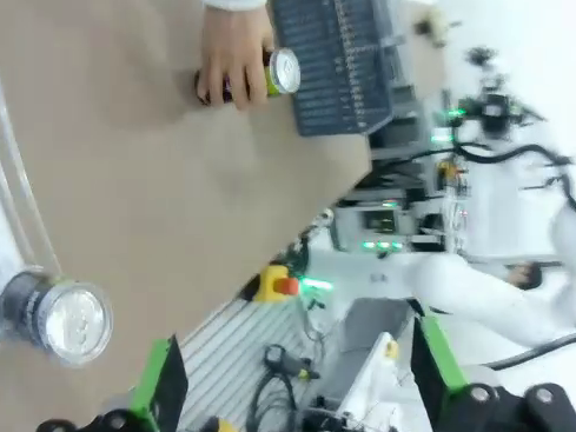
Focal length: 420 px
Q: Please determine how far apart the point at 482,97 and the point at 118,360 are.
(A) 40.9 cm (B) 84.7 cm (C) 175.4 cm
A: (B)
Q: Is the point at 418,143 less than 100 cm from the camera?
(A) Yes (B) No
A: (B)
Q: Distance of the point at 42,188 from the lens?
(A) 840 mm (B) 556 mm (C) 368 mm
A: (C)
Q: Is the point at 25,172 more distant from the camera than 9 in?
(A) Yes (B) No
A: (A)
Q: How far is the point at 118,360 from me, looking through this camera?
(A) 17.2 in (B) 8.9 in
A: (A)
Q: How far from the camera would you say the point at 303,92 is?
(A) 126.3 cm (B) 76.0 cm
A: (B)
